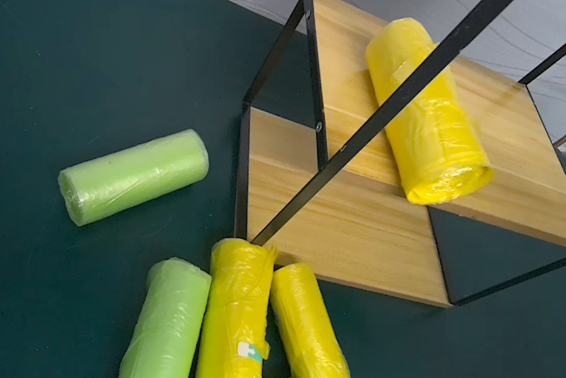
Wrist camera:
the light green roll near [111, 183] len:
5.5 inches
